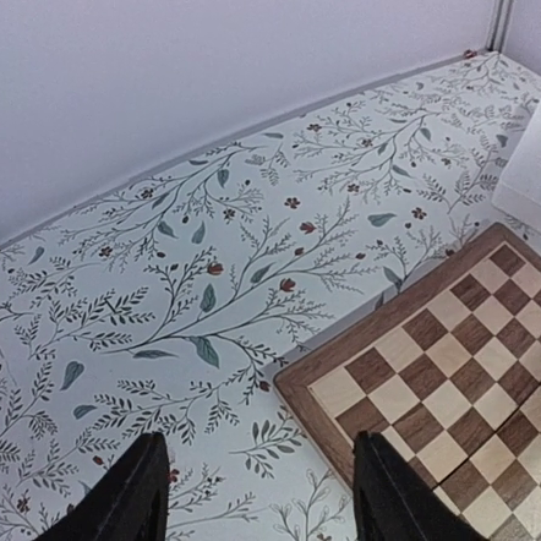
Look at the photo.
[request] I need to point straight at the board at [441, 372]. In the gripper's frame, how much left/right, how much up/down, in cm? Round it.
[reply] 14 centimeters right; 14 centimeters down
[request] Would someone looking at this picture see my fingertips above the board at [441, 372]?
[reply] no
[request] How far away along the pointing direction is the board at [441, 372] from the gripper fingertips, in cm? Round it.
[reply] around 16 centimeters
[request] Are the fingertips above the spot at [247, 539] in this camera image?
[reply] yes
